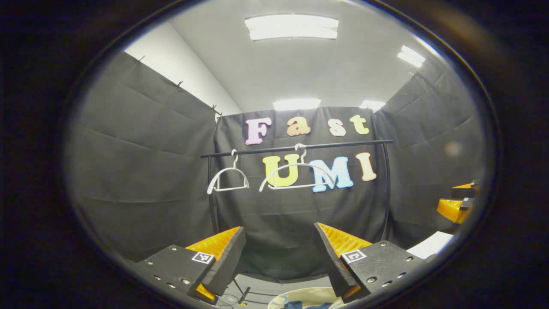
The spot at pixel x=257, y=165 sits one hundred twenty-six centimetres from the camera.
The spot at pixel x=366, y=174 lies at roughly ninety-nine centimetres from the camera.
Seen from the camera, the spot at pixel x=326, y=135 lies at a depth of one hundred twenty-six centimetres.
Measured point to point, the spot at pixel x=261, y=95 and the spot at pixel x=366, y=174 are two hundred fifty-five centimetres apart.
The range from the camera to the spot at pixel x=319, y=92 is two hundred thirty-seven centimetres.
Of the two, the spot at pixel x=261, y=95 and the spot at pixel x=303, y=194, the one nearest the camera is the spot at pixel x=303, y=194.
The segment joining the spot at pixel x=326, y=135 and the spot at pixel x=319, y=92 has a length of one hundred sixty-eight centimetres.
